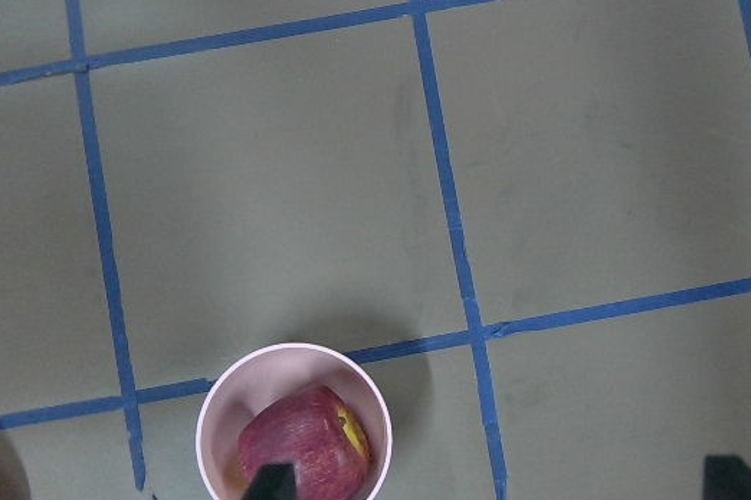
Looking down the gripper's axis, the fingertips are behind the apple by 24 centimeters.
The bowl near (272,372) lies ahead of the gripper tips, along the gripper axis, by 28 centimeters.
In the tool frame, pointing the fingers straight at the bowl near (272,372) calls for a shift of 13 centimeters left and 6 centimeters down.
